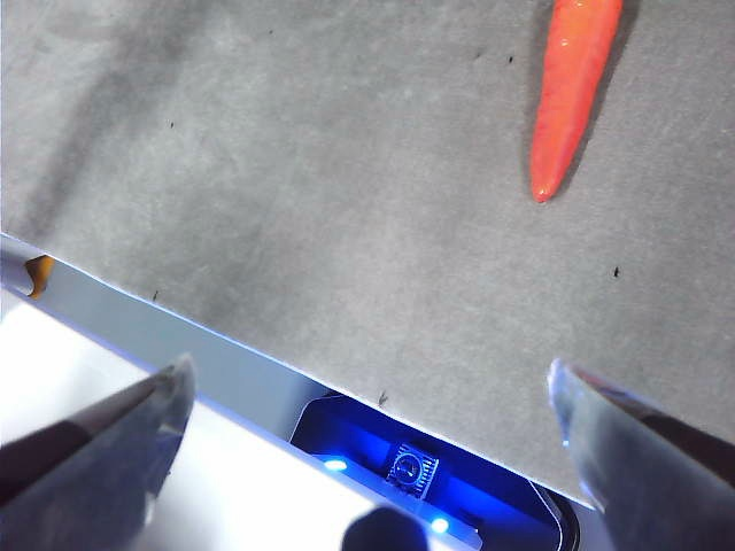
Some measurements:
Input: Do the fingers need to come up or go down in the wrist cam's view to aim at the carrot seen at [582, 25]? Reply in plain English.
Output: Judging by the wrist camera, the tool tip reaches alignment with the carrot seen at [582, 25] by moving up.
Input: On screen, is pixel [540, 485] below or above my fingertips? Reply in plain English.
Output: In the image, pixel [540, 485] is below the fingertips.
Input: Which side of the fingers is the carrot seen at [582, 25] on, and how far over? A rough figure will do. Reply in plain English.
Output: Compared with the fingertips, the carrot seen at [582, 25] sits off to the side by 12 centimetres right.
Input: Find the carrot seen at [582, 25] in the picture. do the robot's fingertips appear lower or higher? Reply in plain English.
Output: The robot's fingertips are lower in the picture.
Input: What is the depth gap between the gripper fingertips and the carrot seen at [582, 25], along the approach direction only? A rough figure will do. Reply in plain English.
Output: The axial distance from the jaws to the carrot seen at [582, 25] is 23 centimetres.
